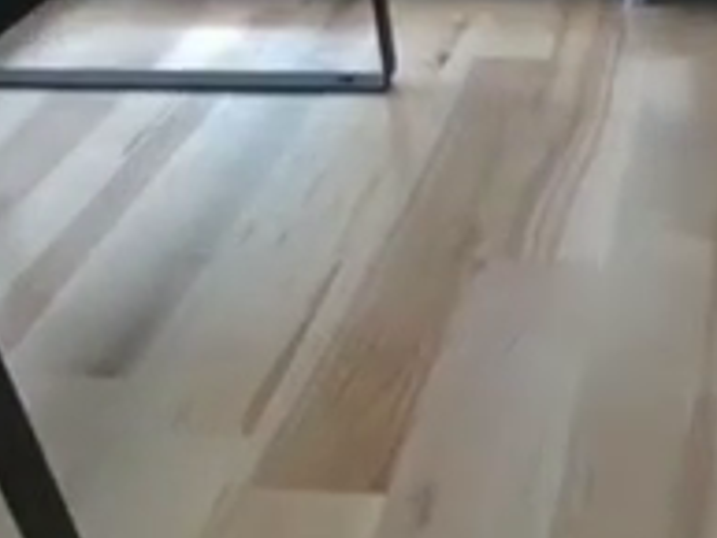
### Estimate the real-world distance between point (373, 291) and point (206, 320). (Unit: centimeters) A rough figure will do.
5cm

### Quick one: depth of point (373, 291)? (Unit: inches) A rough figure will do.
16in

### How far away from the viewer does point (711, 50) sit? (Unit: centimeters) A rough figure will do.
53cm

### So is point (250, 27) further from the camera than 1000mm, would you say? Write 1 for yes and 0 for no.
0

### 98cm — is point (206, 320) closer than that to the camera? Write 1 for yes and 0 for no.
1

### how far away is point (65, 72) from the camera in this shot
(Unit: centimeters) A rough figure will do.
58cm

